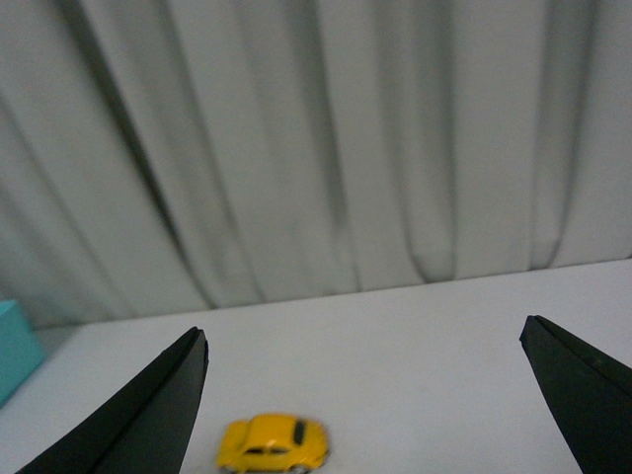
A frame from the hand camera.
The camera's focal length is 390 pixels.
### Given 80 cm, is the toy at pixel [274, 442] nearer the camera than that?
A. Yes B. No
A.

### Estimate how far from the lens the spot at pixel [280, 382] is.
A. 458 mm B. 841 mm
A.

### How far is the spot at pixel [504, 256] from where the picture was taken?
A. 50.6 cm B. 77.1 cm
A.

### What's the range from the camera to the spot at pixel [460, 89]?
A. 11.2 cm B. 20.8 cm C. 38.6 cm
C.

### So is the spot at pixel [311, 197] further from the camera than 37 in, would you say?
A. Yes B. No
B.

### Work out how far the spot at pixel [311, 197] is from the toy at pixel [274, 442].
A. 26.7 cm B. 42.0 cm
A.

